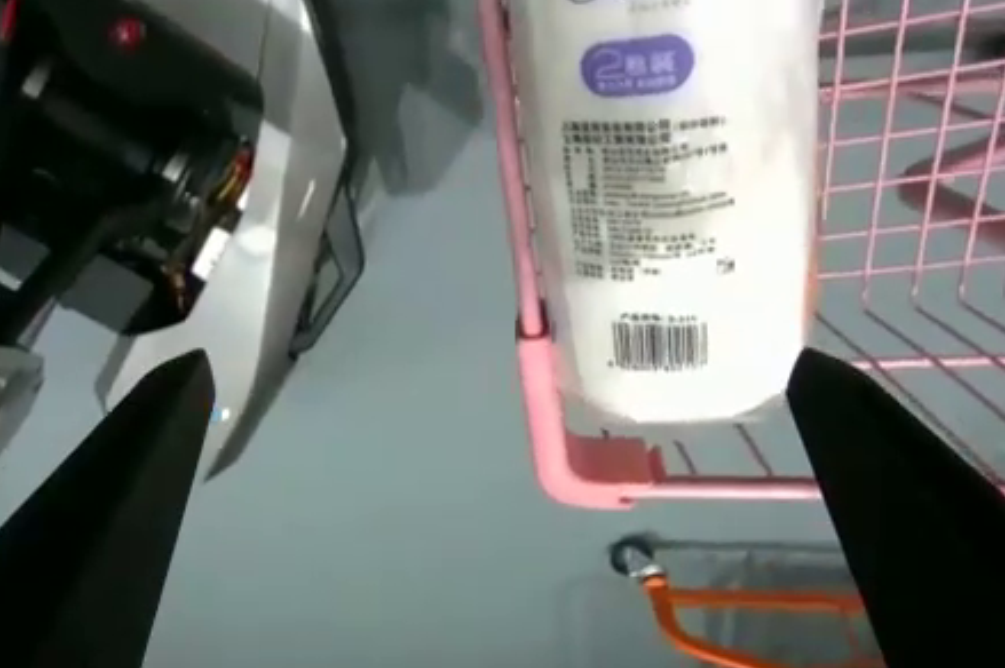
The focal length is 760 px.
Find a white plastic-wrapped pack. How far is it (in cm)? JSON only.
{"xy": [667, 74], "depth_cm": 16.5}
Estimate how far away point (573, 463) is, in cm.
28.1
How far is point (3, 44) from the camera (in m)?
0.685
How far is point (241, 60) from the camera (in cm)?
66.6
